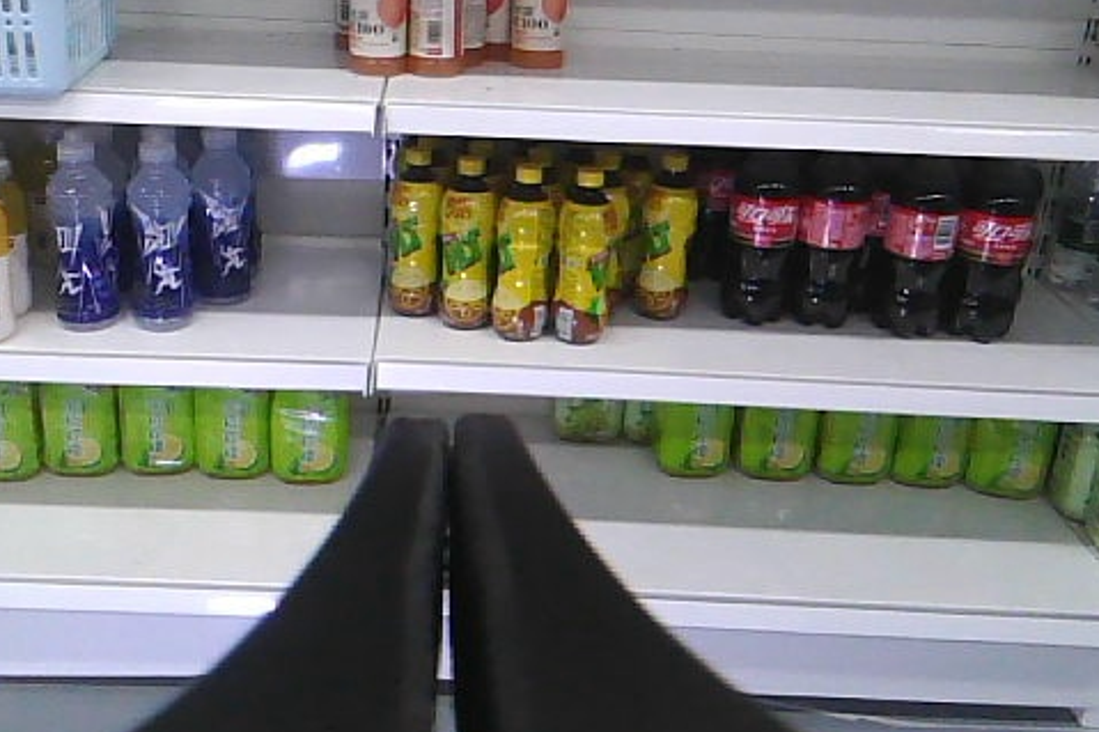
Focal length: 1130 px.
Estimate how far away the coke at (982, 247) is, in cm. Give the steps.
True size ≈ 7.7 cm
Endpoints: (958, 242), (1025, 257)
Size in pixels = √((1025 − 958)² + (257 − 242)²) = 69 px
Distance from the camera = focal length × true size / size in pixels = 1130 × 7.7 / 69 = 126.1 cm
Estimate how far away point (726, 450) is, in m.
1.316
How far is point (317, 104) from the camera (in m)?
1.160
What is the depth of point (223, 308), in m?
1.203
